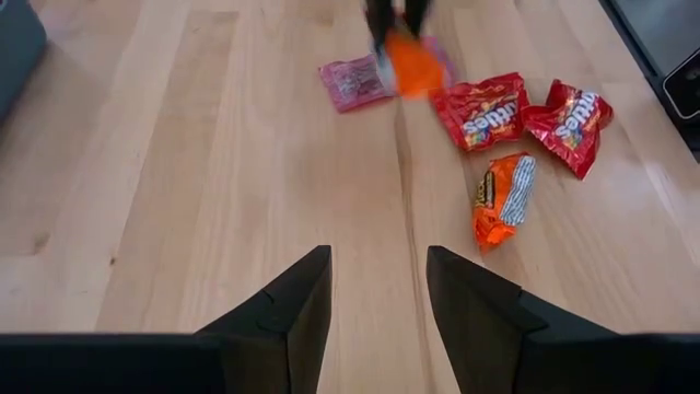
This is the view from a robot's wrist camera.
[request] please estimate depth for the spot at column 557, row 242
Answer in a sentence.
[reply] The spot at column 557, row 242 sits about 23.5 cm away.
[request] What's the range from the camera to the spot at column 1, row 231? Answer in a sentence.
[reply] That's 22.9 cm.
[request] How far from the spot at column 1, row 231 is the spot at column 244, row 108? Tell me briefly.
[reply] About 17.9 cm apart.
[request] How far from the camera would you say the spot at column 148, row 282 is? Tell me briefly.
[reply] Maybe 21.5 cm.
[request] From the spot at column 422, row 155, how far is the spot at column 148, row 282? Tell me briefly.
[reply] Around 20.3 cm.
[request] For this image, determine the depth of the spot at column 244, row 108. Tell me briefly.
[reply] Roughly 28.5 cm from the viewpoint.
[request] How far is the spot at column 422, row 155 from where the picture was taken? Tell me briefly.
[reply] Somewhere near 26.6 cm.
